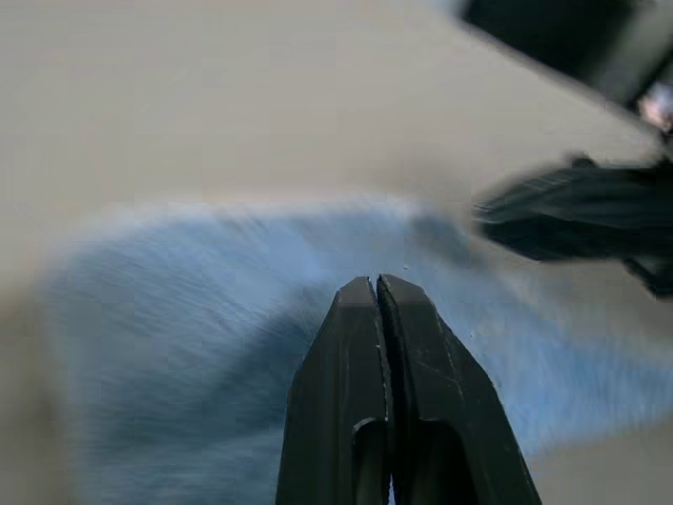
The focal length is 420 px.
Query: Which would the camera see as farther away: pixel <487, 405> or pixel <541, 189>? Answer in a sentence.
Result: Between pixel <487, 405> and pixel <541, 189>, the one lying at greater depth is pixel <541, 189>.
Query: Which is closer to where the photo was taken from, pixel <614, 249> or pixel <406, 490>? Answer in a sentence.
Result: When pixel <614, 249> and pixel <406, 490> are compared by distance to the camera, the closer is pixel <406, 490>.
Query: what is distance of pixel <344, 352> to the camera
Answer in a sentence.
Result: Pixel <344, 352> has a depth from the camera of 6.8 centimetres.
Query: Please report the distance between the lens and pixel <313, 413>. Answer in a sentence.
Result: From the lens, pixel <313, 413> is about 6.0 centimetres away.
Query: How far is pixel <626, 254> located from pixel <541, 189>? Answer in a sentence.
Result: The distance separating pixel <626, 254> and pixel <541, 189> is roughly 3.7 centimetres.
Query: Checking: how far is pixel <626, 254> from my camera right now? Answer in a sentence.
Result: The distance from the camera to pixel <626, 254> is 14.8 centimetres.
